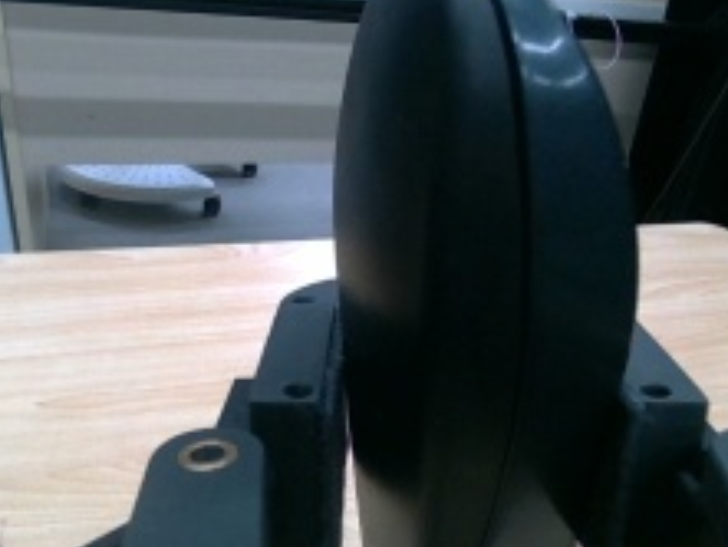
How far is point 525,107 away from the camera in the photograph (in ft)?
0.22

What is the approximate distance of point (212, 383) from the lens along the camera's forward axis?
410 mm

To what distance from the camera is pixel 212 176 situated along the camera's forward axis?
2.29 metres

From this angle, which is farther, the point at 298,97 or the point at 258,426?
the point at 298,97

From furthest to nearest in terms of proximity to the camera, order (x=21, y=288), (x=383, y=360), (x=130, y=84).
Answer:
(x=130, y=84)
(x=21, y=288)
(x=383, y=360)

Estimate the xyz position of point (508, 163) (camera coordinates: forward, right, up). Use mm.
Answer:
(67, 14, 10)

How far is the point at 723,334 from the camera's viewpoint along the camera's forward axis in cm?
53.0

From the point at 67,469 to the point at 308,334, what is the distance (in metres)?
0.29

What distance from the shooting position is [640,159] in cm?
156.0

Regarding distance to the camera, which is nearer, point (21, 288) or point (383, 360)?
point (383, 360)

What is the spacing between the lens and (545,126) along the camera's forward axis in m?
0.07

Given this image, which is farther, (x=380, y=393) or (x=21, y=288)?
(x=21, y=288)

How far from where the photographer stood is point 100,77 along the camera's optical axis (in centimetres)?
137.2

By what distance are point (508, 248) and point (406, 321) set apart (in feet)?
0.04

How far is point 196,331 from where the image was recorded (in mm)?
456

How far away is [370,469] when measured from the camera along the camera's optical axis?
0.09 metres

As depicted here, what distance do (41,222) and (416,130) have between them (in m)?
1.76

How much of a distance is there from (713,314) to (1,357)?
19.88 inches

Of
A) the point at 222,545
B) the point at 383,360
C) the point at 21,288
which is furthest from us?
the point at 21,288

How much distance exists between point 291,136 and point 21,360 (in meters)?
1.23

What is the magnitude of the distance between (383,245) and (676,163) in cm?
159.4

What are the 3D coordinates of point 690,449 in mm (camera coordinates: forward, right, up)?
(76, 35, -19)

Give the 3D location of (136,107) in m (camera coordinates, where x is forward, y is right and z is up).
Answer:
(1.431, -0.450, 0.329)
